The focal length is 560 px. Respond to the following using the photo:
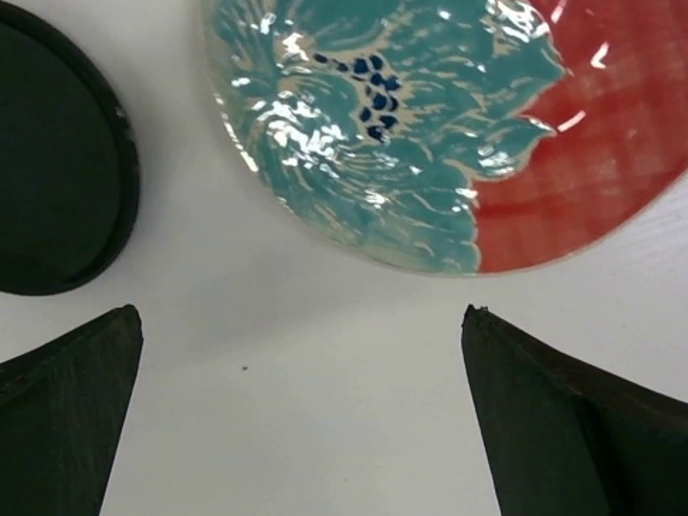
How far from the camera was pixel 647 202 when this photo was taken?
9.28 inches

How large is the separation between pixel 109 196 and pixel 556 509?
247 millimetres

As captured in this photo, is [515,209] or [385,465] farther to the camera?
[385,465]

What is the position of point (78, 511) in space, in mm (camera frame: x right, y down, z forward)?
(-54, 52, 111)

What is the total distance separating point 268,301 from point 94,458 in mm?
186

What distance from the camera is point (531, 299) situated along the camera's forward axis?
285mm

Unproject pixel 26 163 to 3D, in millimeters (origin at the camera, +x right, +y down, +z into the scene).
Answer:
(-161, -48, 273)

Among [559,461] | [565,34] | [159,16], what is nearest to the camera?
[559,461]

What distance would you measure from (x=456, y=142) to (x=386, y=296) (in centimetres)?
8.9

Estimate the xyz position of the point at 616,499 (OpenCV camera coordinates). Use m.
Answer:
(0.036, 0.032, 0.074)

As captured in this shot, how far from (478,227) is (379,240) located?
0.149ft

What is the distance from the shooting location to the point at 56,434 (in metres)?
0.101

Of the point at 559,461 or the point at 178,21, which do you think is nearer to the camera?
the point at 559,461

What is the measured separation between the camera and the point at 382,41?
0.235m

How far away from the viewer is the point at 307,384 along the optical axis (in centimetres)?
32.2

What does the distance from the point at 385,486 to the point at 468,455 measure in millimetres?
57

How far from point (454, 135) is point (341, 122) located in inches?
1.99

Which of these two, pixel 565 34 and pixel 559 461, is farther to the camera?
pixel 565 34

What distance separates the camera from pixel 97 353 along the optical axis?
0.119 meters

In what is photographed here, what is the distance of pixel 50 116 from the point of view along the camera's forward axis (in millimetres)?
261

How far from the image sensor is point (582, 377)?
95 millimetres

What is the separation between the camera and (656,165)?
23.2cm

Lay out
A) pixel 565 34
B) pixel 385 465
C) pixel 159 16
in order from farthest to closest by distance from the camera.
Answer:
pixel 385 465 → pixel 159 16 → pixel 565 34
